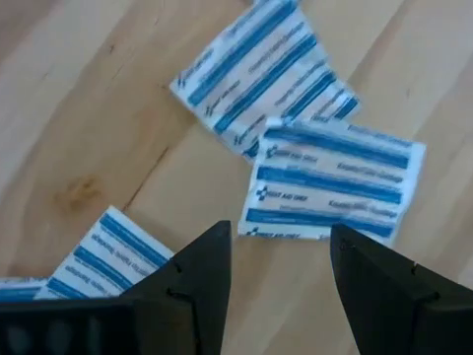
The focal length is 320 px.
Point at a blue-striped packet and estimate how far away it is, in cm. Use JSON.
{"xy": [260, 75], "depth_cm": 13.1}
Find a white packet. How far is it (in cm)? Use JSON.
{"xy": [335, 173], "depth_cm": 14.7}
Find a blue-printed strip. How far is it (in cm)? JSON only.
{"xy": [298, 177], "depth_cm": 14.1}
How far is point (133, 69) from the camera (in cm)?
12.0
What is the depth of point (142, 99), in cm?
12.2
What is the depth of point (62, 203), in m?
0.122
